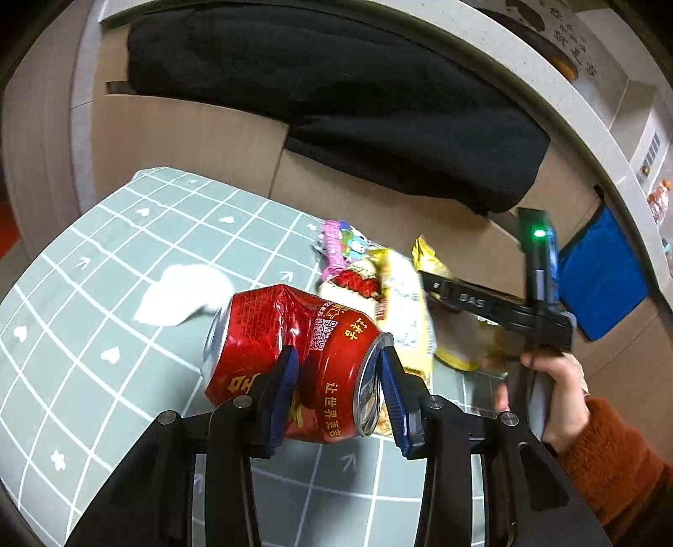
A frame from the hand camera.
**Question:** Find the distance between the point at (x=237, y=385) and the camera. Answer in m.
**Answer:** approximately 0.103 m

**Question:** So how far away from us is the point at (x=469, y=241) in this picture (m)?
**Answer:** approximately 0.333 m

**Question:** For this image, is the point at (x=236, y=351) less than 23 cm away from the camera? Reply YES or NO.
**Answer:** YES

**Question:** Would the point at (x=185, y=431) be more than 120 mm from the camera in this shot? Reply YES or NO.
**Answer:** NO

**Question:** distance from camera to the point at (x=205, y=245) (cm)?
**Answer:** approximately 23.3 cm

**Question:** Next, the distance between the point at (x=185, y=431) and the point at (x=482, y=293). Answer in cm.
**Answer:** approximately 19.9 cm

